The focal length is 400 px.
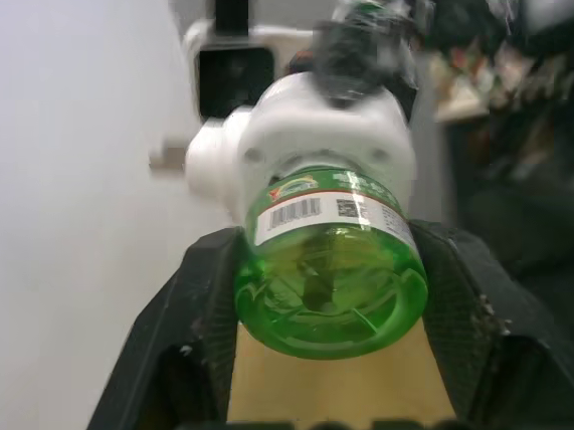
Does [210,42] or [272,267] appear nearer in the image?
[272,267]

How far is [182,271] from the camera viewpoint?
0.261ft

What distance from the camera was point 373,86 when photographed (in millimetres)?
123

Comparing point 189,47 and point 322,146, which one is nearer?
point 322,146

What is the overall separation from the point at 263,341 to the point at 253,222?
2.9 centimetres

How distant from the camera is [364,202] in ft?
0.28

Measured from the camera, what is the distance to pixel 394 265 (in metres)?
0.08

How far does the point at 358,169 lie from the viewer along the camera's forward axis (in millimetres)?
111

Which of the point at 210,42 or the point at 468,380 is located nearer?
the point at 468,380

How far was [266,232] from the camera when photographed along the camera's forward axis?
0.273 ft

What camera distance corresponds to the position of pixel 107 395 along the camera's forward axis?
0.201ft

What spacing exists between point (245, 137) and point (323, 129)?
22 millimetres

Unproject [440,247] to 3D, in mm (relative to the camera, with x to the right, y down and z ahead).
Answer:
(32, 7, 81)

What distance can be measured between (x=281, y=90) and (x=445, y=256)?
0.235 ft

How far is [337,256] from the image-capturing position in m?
0.08

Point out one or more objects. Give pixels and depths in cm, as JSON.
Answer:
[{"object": "bottle", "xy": [329, 273], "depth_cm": 8.4}]

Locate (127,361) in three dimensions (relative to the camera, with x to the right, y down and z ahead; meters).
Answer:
(-0.025, 0.023, 0.063)
